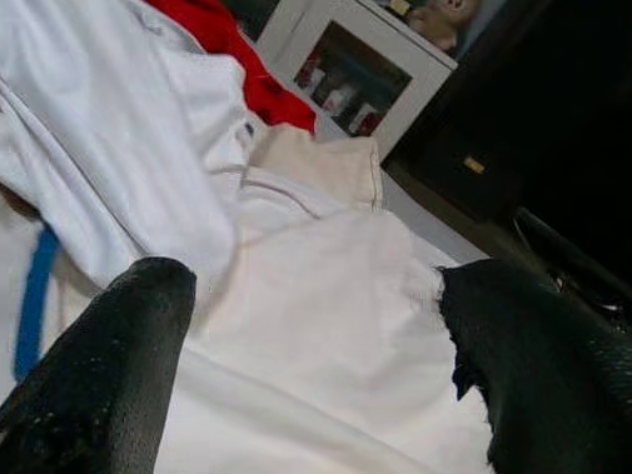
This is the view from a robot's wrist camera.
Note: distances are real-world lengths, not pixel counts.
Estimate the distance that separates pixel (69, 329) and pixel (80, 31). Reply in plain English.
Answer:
It's about 217 millimetres.
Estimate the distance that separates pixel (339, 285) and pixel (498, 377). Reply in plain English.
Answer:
It's about 240 millimetres.
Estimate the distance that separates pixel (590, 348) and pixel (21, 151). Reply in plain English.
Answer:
It's about 220 millimetres.
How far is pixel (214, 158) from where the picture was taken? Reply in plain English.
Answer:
345 millimetres, roughly.
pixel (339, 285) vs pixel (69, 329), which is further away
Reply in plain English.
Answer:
Pixel (339, 285), I'd say.
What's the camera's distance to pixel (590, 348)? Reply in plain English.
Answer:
It's roughly 70 millimetres from the lens.
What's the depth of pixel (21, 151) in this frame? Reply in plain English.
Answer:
It's roughly 208 millimetres from the lens.
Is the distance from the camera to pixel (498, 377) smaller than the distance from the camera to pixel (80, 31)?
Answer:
yes
